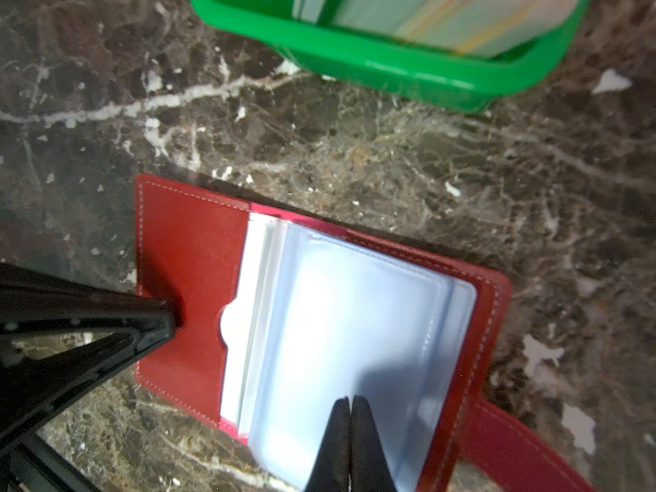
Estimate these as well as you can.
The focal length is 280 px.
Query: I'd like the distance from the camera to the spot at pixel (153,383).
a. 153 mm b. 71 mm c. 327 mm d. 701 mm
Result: a.
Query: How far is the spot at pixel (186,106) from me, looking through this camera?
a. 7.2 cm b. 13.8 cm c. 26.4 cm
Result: b.
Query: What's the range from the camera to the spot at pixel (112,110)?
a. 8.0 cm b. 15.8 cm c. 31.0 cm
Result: b.
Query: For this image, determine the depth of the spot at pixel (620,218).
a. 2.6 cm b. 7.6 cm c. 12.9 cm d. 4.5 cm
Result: b.
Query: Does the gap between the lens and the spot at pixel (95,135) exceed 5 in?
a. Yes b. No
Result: a.
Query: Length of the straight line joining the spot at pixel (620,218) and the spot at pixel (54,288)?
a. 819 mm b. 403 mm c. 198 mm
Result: c.
